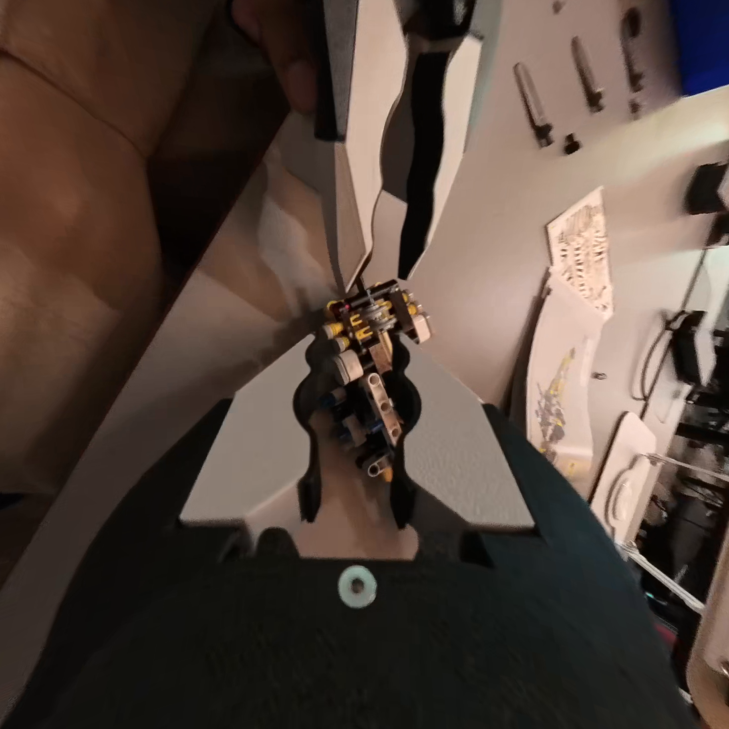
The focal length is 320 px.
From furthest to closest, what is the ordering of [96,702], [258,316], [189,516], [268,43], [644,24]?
1. [644,24]
2. [258,316]
3. [268,43]
4. [189,516]
5. [96,702]

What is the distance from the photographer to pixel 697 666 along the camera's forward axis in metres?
0.33

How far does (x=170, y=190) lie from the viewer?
0.19 m

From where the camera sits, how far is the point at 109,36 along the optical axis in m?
0.14

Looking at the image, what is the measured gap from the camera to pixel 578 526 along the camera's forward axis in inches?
2.48

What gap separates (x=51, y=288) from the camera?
0.15m

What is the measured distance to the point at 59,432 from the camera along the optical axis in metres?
0.17

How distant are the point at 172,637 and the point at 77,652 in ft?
0.05

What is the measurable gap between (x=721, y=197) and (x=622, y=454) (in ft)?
1.18

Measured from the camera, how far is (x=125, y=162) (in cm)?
16.0

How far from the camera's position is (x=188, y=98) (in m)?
0.18

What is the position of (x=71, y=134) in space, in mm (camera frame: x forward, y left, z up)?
(143, 132, 104)

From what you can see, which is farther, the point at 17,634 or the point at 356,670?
the point at 17,634

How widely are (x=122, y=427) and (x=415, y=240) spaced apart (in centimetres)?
16.5

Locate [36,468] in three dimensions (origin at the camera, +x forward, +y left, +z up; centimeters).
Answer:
(17.5, 18.2, -5.8)

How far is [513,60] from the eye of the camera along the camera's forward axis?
238mm

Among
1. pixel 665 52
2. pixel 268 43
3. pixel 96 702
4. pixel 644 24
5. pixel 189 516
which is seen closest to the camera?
pixel 96 702

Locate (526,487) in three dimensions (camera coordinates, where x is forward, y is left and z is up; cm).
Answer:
(7.0, -3.5, -2.7)

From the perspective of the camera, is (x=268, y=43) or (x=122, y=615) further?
(x=268, y=43)

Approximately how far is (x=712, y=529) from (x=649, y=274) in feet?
5.33

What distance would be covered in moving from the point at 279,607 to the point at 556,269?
0.35 m

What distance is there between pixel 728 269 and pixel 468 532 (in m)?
0.88
